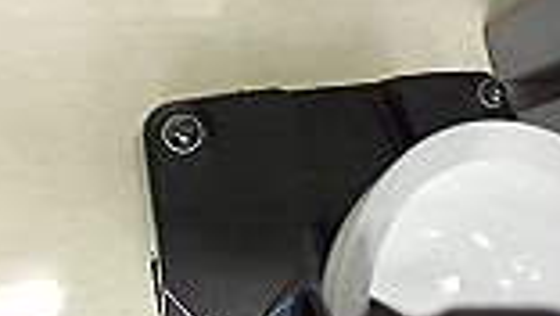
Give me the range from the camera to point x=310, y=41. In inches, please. 34.0 in
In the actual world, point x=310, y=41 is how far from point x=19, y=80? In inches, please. 26.5 in
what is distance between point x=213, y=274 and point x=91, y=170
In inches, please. 17.0 in
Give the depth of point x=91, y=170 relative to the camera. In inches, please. 26.8 in
